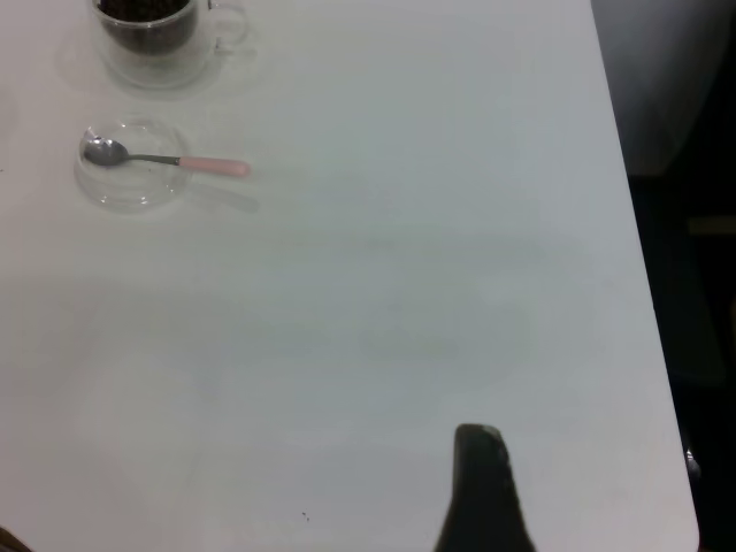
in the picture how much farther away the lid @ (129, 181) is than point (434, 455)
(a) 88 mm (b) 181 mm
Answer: a
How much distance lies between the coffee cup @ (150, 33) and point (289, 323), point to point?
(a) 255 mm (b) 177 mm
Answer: a
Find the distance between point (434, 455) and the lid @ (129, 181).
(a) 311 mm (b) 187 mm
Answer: a
